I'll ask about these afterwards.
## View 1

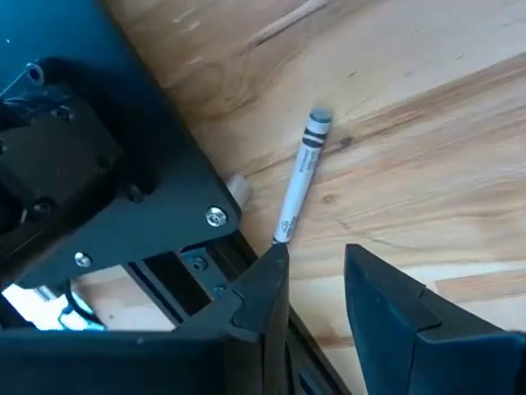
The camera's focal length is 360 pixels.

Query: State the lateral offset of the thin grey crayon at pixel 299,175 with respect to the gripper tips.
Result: 0.2in left.
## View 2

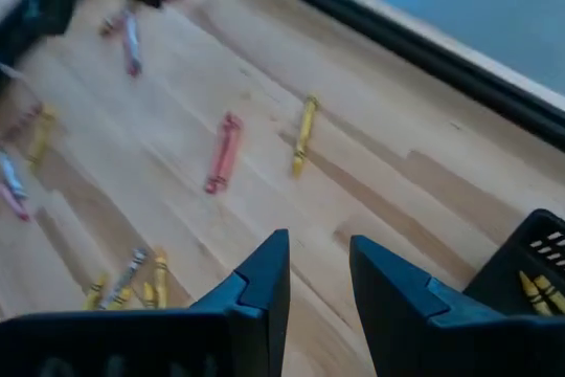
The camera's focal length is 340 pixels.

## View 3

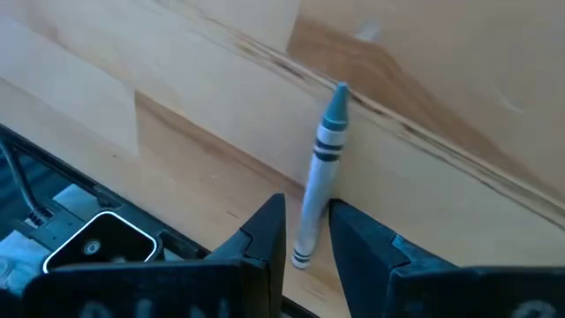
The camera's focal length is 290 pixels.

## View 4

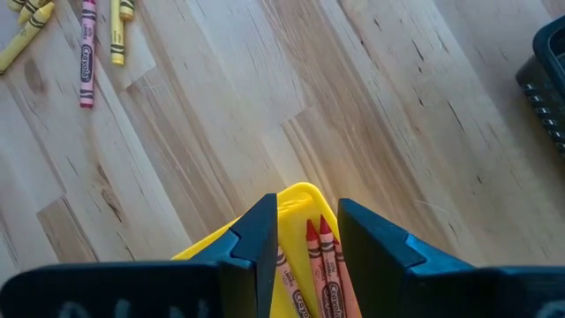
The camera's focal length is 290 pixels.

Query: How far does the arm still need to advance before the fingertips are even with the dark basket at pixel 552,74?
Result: ~0.9in.
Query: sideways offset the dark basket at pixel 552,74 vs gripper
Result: 3.7in right.
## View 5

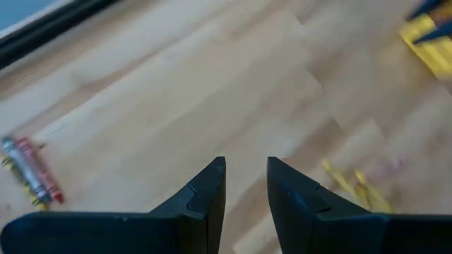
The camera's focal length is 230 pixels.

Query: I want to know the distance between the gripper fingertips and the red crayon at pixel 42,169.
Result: ~11.3in.
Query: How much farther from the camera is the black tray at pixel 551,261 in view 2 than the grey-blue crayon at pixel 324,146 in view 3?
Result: 6.7in.
